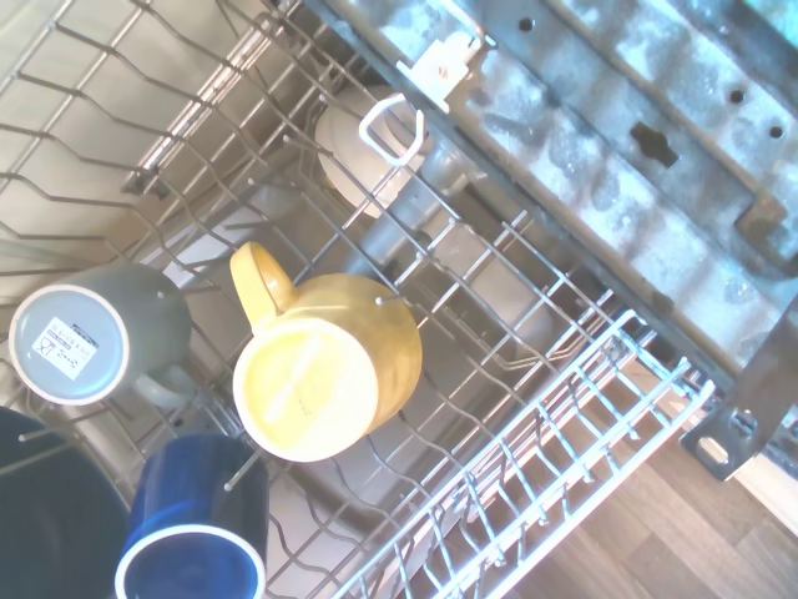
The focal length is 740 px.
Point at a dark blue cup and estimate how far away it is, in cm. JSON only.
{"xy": [195, 545], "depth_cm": 43.4}
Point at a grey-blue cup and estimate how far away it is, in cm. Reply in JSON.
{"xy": [101, 331], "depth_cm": 45.5}
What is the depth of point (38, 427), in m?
0.55
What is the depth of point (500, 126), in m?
0.29
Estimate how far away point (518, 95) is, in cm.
29.0
